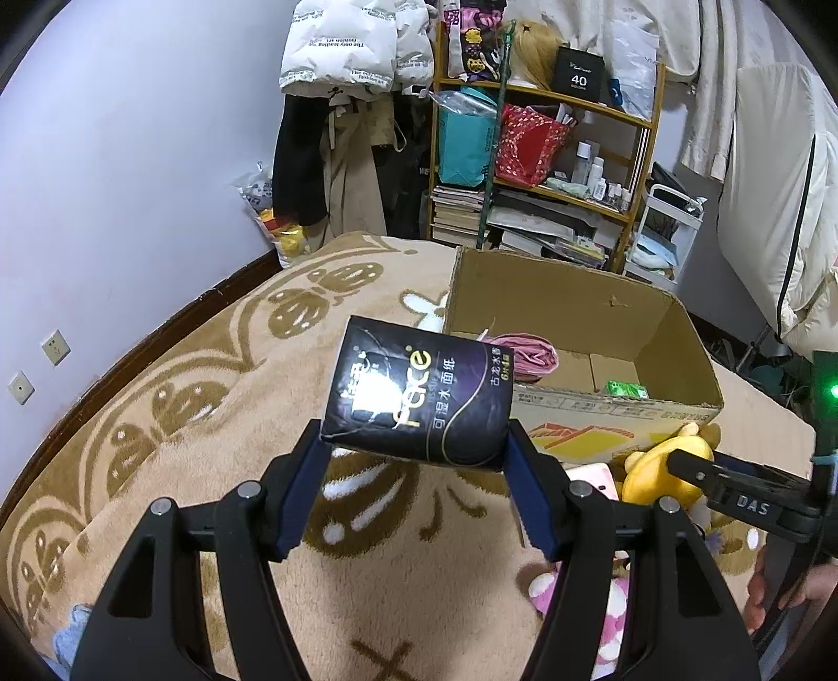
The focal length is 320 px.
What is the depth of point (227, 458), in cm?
23.6
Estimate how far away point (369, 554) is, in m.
0.198
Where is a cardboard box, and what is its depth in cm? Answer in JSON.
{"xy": [612, 327], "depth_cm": 30.3}
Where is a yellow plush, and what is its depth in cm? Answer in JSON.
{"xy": [650, 481], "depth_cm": 17.2}
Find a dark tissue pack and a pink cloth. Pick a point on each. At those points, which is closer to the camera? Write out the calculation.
Dark tissue pack: at (411, 393), depth ≈ 10.4 cm
Pink cloth: at (537, 358), depth ≈ 16.9 cm
Comparison: 10.4 < 16.9
Closer: dark tissue pack
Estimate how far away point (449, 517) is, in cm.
22.2
